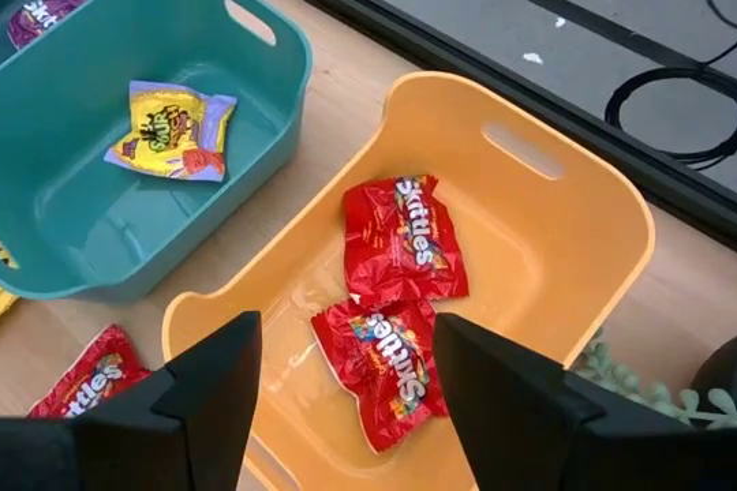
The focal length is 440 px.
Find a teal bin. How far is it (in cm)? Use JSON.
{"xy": [97, 225], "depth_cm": 29.8}
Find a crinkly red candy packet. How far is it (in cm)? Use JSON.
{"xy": [107, 370], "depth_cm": 24.7}
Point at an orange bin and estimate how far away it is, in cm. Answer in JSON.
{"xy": [549, 213], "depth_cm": 24.1}
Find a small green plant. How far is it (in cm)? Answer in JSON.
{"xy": [595, 367], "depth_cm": 23.5}
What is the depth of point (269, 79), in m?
0.300
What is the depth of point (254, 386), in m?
0.094
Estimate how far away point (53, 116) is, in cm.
28.7
